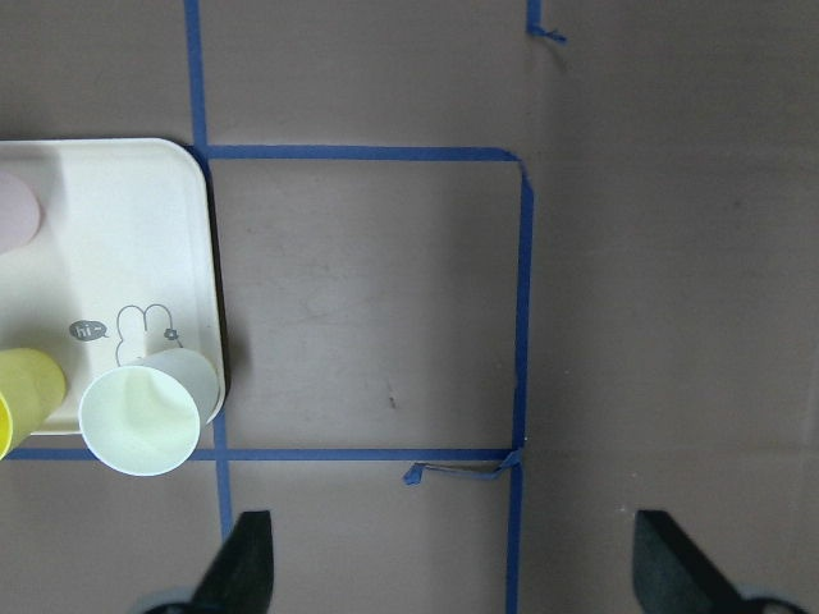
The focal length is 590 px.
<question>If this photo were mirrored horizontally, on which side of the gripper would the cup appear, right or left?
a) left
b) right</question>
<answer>b</answer>
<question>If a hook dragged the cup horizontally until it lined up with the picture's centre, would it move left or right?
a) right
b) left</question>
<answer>a</answer>
